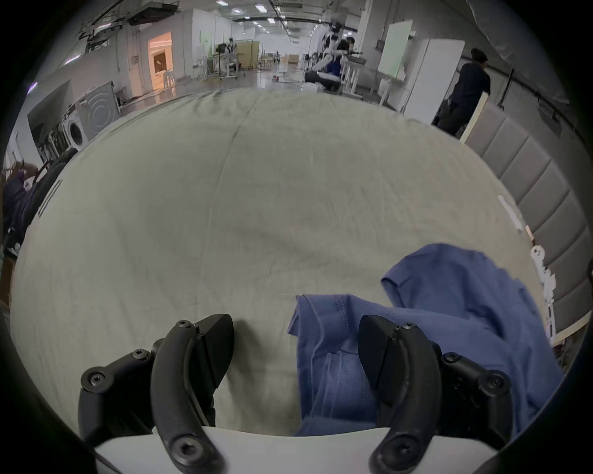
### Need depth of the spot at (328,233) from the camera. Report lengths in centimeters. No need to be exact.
Looks like 15 cm.

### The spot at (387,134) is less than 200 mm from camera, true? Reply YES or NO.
NO.

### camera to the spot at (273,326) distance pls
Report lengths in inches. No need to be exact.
That's 4 in.

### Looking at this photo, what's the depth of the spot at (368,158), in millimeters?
237 mm from the camera.

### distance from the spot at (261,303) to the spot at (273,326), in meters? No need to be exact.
I'd say 0.02 m.

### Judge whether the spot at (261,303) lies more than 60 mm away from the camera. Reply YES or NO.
YES.

